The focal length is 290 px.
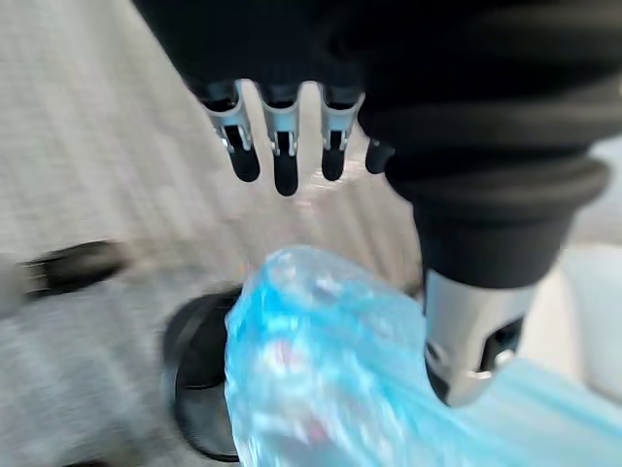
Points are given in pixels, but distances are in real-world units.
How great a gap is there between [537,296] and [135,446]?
0.864 metres

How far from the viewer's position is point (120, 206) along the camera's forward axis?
1.708ft

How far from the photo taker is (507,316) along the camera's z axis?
0.061 metres

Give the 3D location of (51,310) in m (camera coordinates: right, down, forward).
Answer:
(-0.407, 0.104, 0.443)

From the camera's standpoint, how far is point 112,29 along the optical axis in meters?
0.551

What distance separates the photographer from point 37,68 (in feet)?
1.565

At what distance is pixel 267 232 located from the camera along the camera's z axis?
2.274 feet

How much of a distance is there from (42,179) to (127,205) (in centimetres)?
12.0

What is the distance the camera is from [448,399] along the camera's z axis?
8.2 centimetres

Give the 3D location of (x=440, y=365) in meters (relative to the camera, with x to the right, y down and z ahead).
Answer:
(0.032, 0.032, 0.076)

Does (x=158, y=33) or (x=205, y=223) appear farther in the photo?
(x=205, y=223)

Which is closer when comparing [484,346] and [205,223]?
[484,346]

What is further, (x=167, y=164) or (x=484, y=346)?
(x=167, y=164)

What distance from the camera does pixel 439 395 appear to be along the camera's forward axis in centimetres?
8.4

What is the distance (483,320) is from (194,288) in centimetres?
58.9

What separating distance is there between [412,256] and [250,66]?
103.6 centimetres

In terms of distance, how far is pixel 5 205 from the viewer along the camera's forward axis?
429 mm

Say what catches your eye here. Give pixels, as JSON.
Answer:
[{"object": "bin", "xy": [195, 390]}, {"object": "bag", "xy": [330, 370]}]
